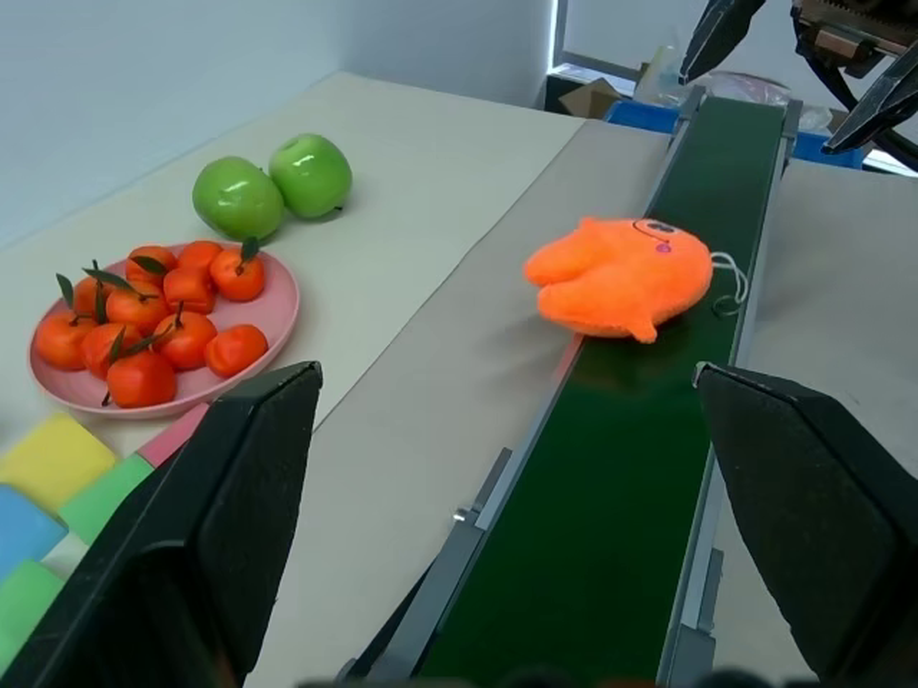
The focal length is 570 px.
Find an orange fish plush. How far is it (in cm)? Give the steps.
Pixel: (617, 278)
Edges: (527, 264), (707, 289)
Apparent size = √((707 − 527)² + (289 − 264)²) = 182 px
Physical size ≈ 10.2 cm
Distance from the camera = focal length × physical size ÷ apparent size = 570 × 10.2 ÷ 182 = 31.9 cm
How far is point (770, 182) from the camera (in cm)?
44.4
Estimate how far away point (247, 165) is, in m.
0.481
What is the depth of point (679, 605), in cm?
21.3
